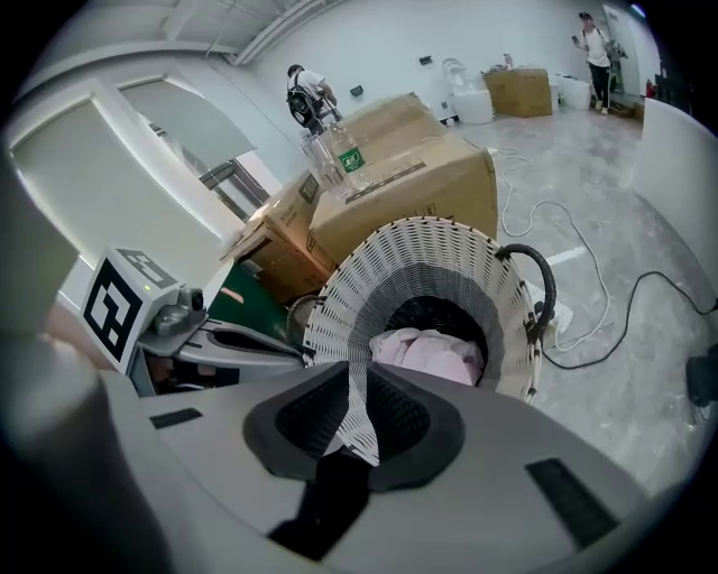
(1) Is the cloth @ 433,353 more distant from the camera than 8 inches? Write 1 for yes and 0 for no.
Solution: 1
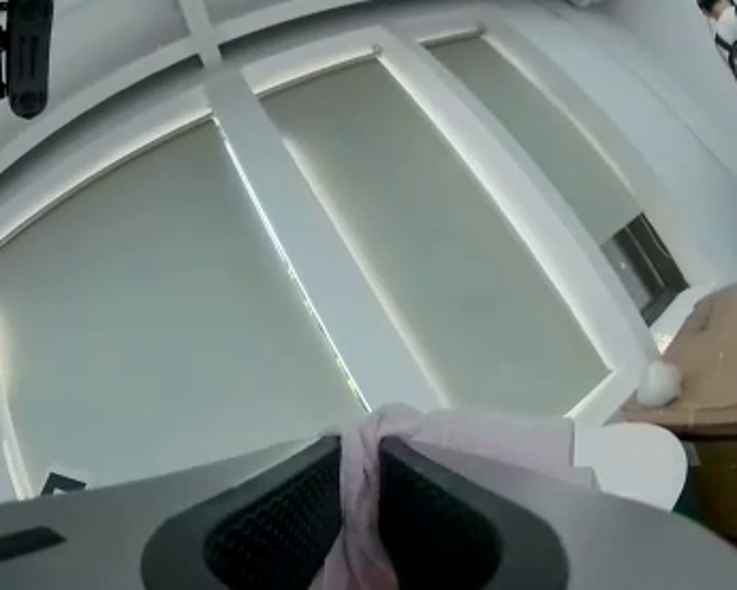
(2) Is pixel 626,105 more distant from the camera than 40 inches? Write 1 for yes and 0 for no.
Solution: 1
